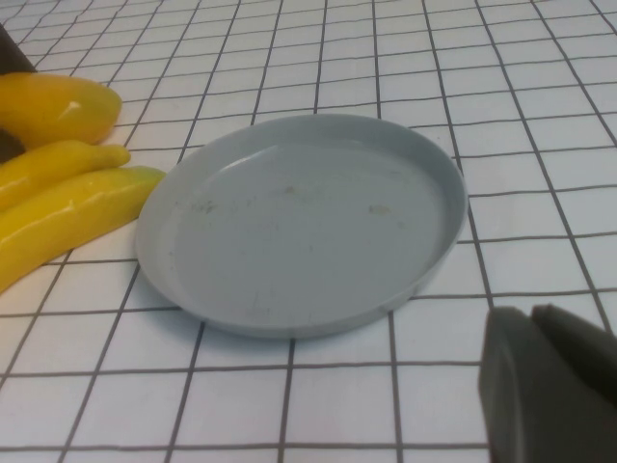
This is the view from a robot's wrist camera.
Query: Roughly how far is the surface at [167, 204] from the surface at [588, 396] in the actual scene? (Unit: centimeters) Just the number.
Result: 30.4
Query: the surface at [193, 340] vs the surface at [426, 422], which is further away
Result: surface at [193, 340]
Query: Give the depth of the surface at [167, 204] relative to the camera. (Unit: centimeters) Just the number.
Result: 35.8
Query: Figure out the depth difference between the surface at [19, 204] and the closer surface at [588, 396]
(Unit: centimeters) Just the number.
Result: 25.9
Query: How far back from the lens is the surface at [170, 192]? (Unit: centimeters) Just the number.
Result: 36.3
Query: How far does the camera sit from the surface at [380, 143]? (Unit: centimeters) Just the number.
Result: 37.8
